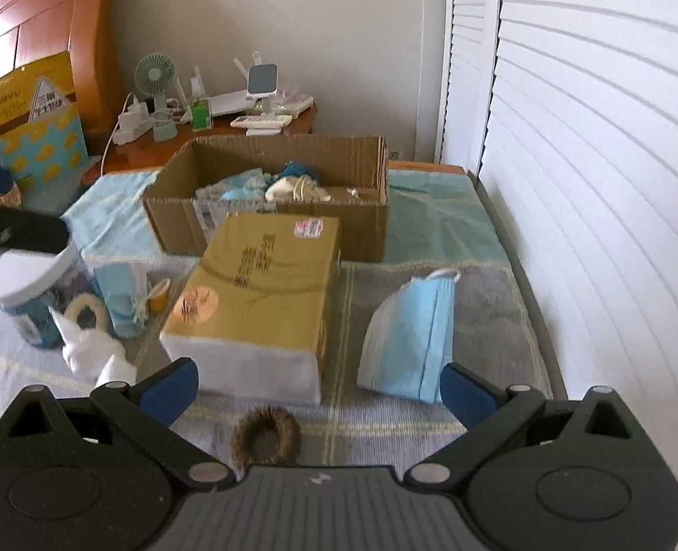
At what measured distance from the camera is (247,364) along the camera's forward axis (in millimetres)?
205

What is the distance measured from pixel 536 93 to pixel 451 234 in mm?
167

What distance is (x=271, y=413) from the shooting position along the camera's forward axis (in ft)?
0.69

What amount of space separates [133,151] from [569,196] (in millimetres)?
839

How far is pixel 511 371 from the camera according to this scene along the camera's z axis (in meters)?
0.24

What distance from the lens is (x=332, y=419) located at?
222mm

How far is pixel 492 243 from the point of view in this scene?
0.35 meters

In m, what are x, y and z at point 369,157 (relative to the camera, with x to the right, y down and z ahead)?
(0.034, -0.129, 0.400)

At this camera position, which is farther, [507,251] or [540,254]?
[507,251]

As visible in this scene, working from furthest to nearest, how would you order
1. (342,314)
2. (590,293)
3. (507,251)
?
(507,251)
(342,314)
(590,293)

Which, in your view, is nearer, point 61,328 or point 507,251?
point 61,328

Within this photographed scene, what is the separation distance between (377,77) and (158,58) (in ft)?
1.80

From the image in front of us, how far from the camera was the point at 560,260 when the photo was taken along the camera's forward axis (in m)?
0.27

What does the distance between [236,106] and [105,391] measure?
0.88 meters

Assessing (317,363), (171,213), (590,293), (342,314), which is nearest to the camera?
(317,363)

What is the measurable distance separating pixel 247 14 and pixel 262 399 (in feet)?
3.12

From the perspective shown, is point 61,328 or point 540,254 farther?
point 540,254

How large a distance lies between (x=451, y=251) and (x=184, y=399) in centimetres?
28.1

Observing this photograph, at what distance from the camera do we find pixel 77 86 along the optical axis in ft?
2.25

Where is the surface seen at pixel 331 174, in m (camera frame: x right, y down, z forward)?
(-0.008, -0.114, 0.416)

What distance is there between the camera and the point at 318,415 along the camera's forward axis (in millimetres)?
225

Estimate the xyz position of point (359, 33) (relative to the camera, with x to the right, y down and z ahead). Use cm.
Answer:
(5.9, -61.1, 80.8)

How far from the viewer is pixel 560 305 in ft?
0.86
